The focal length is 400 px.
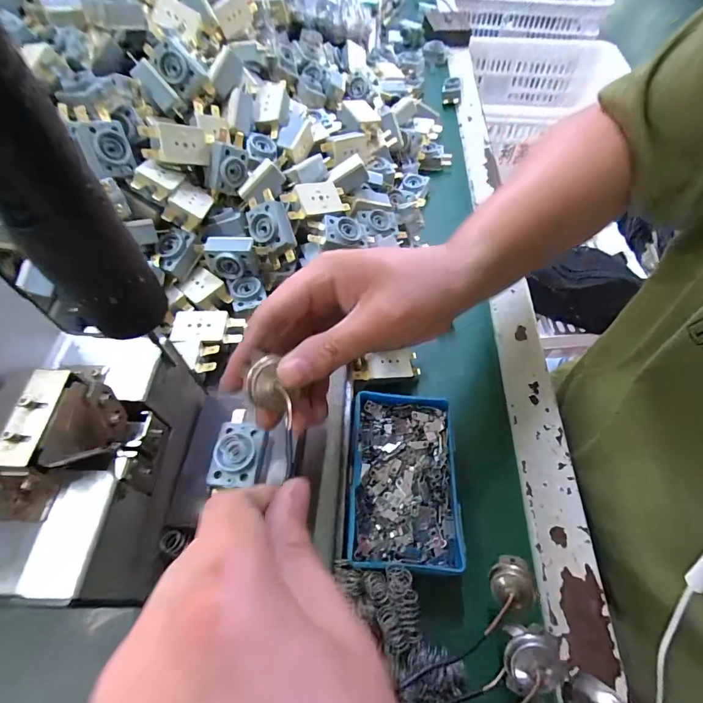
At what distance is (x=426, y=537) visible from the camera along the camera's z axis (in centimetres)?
26.0

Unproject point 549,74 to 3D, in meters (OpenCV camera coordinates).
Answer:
(0.551, -0.770, 1.110)

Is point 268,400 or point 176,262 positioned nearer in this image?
point 268,400

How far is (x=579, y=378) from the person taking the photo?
36.4 cm

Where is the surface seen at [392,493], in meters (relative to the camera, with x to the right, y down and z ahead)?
(0.029, 0.099, 0.278)

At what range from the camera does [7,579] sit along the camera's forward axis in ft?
0.522

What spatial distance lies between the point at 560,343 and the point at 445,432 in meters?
0.419

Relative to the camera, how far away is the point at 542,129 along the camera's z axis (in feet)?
2.892

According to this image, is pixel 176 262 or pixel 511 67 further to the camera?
pixel 511 67

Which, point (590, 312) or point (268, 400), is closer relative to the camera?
point (268, 400)

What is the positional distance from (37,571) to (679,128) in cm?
40.9

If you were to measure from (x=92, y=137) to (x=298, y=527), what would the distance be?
0.307 metres

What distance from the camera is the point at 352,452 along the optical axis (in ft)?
0.907

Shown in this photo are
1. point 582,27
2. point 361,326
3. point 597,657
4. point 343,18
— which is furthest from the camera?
point 582,27

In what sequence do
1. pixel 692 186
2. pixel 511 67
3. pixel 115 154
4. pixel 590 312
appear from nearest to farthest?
1. pixel 692 186
2. pixel 115 154
3. pixel 590 312
4. pixel 511 67

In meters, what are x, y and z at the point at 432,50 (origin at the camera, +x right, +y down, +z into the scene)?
(0.130, -0.484, 0.642)

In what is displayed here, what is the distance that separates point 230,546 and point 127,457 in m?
0.112

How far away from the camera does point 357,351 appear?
197 millimetres

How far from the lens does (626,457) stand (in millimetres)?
278

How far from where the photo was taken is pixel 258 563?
0.104m

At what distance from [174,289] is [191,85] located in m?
0.172

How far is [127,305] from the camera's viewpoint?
17.6 cm

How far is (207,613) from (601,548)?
12.01 inches
